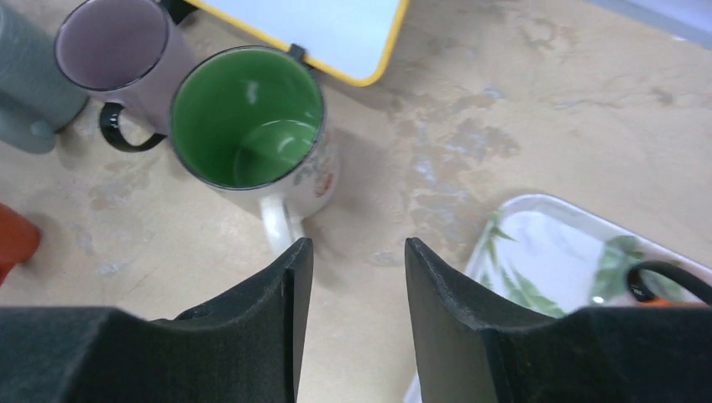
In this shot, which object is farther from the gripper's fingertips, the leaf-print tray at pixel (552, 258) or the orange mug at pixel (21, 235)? The orange mug.
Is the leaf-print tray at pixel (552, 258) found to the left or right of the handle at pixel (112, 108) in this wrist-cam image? Right.
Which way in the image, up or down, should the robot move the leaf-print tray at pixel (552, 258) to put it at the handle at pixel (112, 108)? Up.
